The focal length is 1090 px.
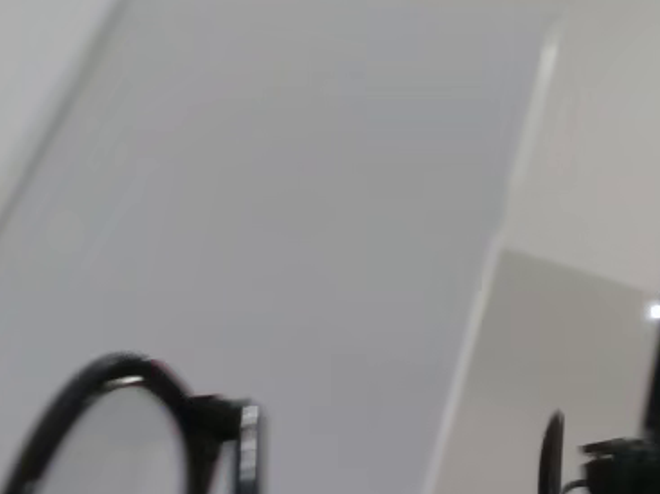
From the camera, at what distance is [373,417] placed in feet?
2.726

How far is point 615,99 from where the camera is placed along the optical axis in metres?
2.326

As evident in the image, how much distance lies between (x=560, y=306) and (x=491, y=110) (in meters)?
1.160

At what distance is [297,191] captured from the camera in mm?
931

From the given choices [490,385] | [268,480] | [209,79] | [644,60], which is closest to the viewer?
[268,480]

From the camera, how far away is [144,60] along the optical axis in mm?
996

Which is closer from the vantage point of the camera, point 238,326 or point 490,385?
point 238,326

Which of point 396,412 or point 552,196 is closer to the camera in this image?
point 396,412

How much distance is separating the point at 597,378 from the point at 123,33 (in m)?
1.282

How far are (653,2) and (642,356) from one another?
0.881 metres

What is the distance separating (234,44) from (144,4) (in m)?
0.095

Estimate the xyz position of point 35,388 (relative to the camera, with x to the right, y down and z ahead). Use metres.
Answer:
(-0.223, 0.108, 0.835)

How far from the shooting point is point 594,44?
239.9cm

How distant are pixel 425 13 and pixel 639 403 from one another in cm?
117.2

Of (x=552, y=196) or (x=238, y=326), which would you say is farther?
(x=552, y=196)

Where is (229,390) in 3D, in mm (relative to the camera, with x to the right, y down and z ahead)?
(-77, 111, 840)

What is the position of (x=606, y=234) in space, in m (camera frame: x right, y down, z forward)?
(0.548, -0.025, 2.160)

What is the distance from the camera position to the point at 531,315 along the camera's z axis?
2070mm

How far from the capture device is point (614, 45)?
7.874 feet

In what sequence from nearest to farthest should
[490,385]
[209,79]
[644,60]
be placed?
[209,79] < [490,385] < [644,60]

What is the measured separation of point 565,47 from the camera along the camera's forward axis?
2395 millimetres

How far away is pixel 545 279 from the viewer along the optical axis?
6.915 feet

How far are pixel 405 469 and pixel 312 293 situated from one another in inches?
6.40
